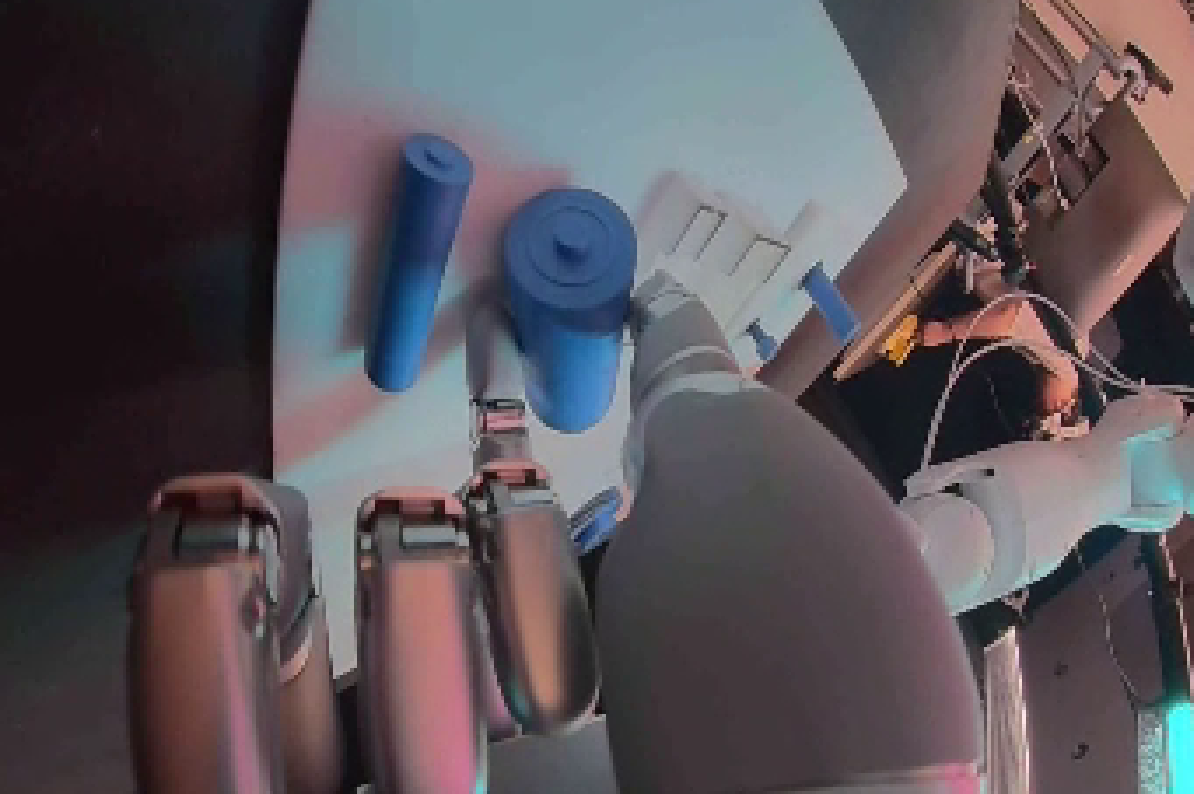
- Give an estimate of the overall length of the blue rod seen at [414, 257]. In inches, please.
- 1.9 in
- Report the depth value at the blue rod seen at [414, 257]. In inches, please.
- 3.3 in
